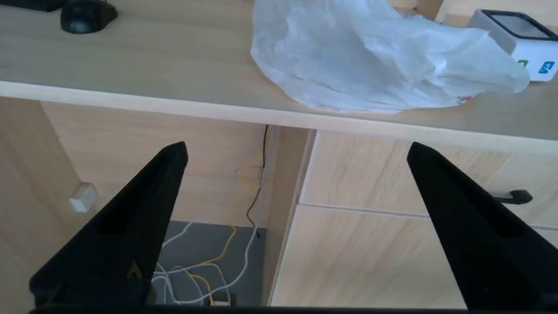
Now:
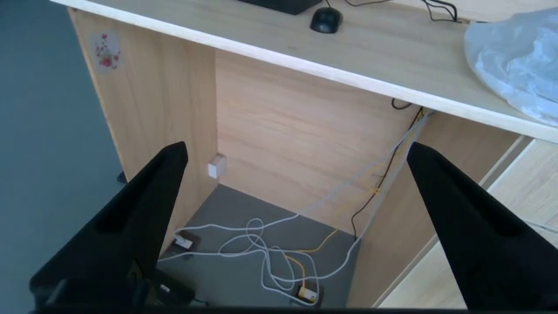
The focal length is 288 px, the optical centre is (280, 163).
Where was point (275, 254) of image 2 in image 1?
[177, 275]
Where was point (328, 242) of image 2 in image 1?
[231, 242]
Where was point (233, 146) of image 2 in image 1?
[98, 171]
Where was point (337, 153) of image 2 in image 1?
[211, 156]
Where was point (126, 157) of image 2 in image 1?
out of view
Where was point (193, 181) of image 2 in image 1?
[55, 223]
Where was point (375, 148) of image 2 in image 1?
[245, 143]
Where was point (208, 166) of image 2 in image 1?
[71, 201]
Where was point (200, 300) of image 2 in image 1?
out of view
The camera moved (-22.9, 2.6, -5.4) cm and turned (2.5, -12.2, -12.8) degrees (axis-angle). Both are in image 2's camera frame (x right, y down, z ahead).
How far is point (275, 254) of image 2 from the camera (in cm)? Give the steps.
Same point in image 1: (177, 275)
Lens distortion: small
Without the rotation = (177, 275) rotated by (-2.5, 12.2, 12.8) degrees = (218, 264)
Shift in x = 218 - 275 = -57 px
Pixels from centre = 218 - 280 = -62 px
Depth = (focal length × move right - pixels from centre × move ahead) / shift = (288 × (-22.9) - (-62) × (-5.4)) / (-57) = (-6595.2 - 334.8) / (-57) = -6930 / (-57) = 121.6 cm
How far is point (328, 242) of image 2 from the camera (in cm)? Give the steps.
Same point in image 1: (231, 242)
Lens distortion: small
Without the rotation = (231, 242) rotated by (-2.5, 12.2, 12.8) degrees = (275, 248)
Shift in x = 275 - 328 = -53 px
Pixels from centre = 275 - 280 = -5 px
Depth = (focal length × move right - pixels from centre × move ahead) / shift = (288 × (-22.9) - (-5) × (-5.4)) / (-53) = (-6595.2 - 27) / (-53) = -6622.2 / (-53) = 124.9 cm
